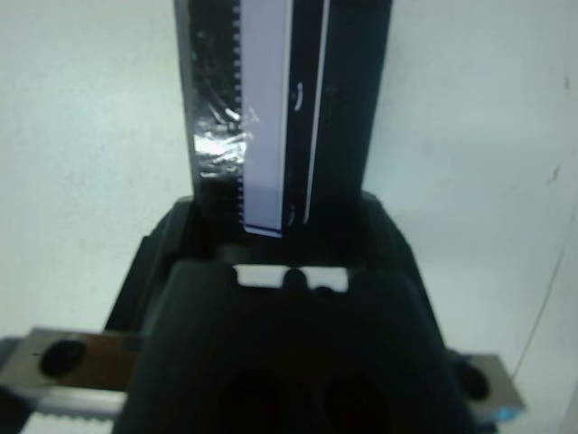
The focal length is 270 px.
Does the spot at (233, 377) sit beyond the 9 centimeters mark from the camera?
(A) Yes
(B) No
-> B
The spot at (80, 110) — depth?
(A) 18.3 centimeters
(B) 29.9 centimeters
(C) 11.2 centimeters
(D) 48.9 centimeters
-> C
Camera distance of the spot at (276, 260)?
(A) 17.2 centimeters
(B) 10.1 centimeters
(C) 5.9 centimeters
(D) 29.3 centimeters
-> B
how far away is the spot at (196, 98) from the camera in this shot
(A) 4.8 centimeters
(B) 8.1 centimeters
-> B
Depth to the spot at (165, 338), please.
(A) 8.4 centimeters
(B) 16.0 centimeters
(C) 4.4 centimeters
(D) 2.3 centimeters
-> C
